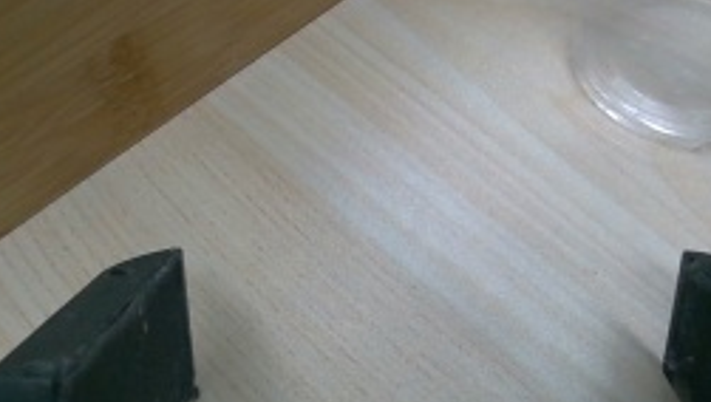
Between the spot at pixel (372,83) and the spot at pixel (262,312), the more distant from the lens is the spot at pixel (372,83).
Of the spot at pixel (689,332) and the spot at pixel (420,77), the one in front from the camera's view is the spot at pixel (689,332).
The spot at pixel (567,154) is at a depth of 12.4 cm.
